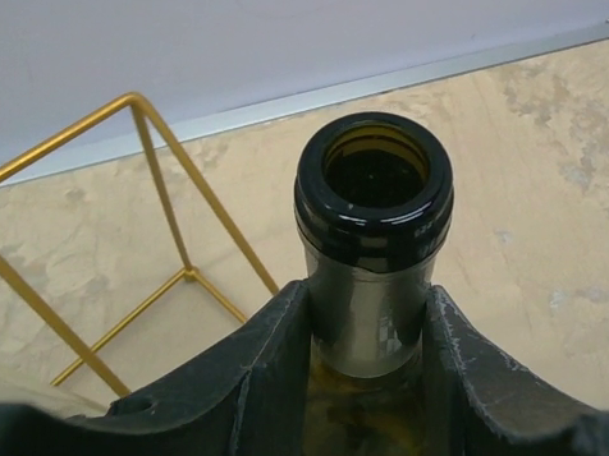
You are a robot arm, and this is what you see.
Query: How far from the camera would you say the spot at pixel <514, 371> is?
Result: Approximately 8.4 cm
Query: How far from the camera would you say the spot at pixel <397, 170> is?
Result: Approximately 10.2 cm
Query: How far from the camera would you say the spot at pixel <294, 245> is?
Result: Approximately 45.6 cm
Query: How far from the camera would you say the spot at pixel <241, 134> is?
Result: Approximately 50.4 cm
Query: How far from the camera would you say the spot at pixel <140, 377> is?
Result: Approximately 40.7 cm
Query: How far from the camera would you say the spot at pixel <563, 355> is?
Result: Approximately 41.8 cm
